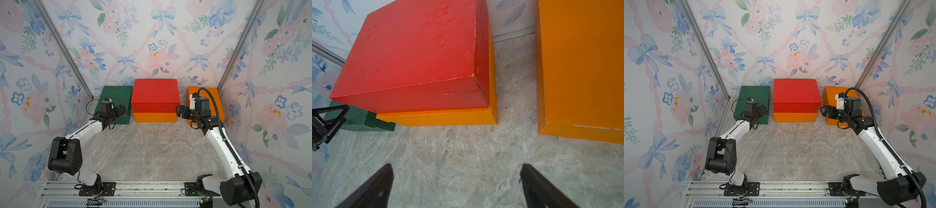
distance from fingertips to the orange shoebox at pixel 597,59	0.286 m.
